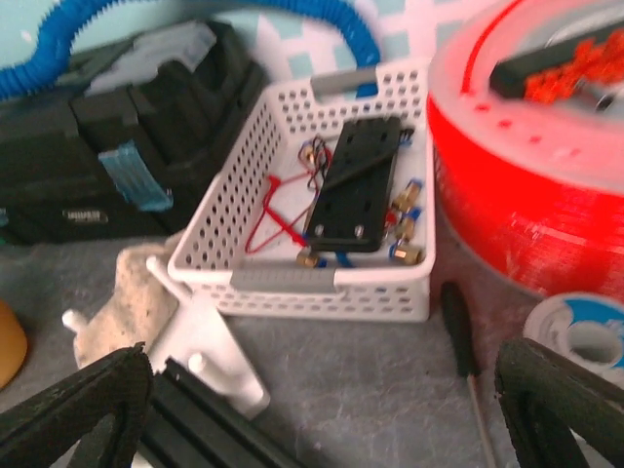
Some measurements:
the surface at (591, 224) distance from the surface at (379, 175): 204 mm
far object the surface at (379, 175) vs the surface at (476, 362): the surface at (379, 175)
the surface at (118, 186) camera depth: 378 mm
measured distance the surface at (268, 17) to the surface at (476, 362): 423 mm
